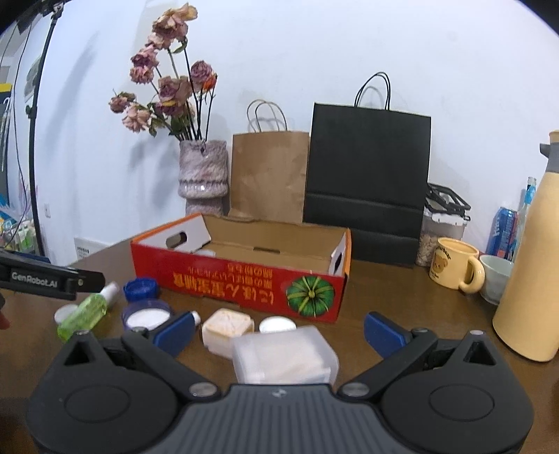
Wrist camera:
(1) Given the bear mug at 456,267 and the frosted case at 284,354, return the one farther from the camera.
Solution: the bear mug
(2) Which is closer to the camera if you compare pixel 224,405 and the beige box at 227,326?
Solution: pixel 224,405
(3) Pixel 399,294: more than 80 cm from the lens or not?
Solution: no
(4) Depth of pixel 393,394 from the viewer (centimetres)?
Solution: ~5.2 cm
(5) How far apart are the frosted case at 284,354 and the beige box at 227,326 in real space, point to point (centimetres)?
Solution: ~7.7 cm
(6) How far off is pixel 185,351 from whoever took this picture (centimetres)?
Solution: ~25.3 cm
